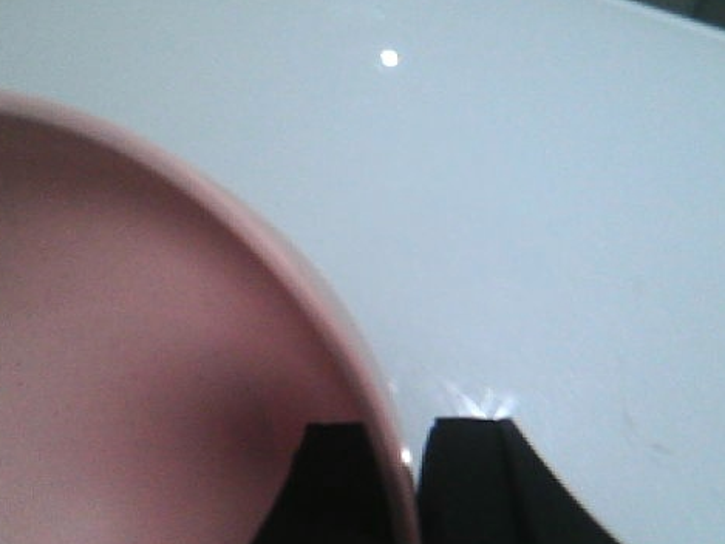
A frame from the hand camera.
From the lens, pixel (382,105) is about 56.1 cm away.
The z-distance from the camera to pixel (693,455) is 36.7 cm.
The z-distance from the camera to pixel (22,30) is 64.4 cm.
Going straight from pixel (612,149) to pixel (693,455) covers 23.0 cm.
